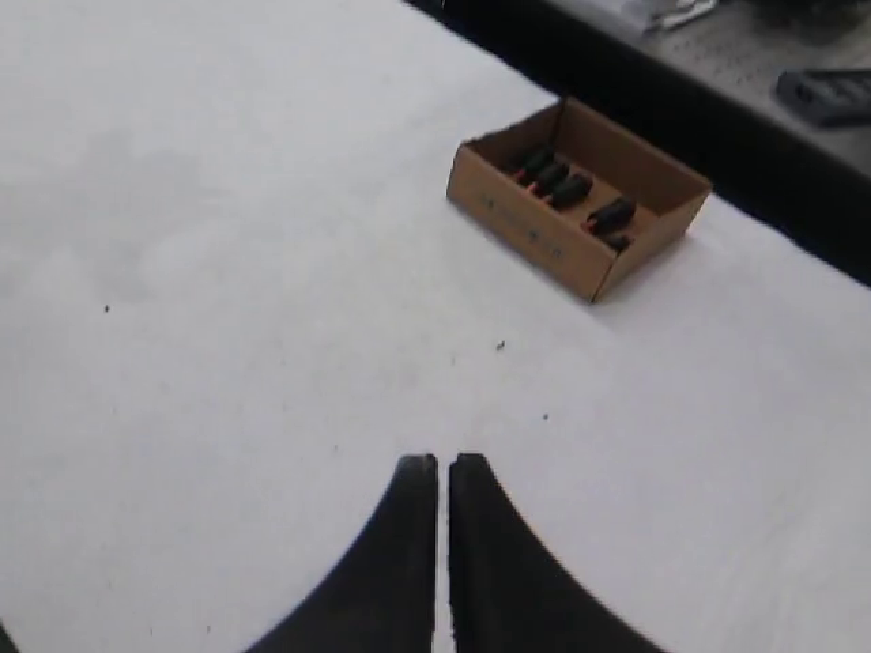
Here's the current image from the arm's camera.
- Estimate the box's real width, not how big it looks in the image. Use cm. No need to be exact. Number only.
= 17
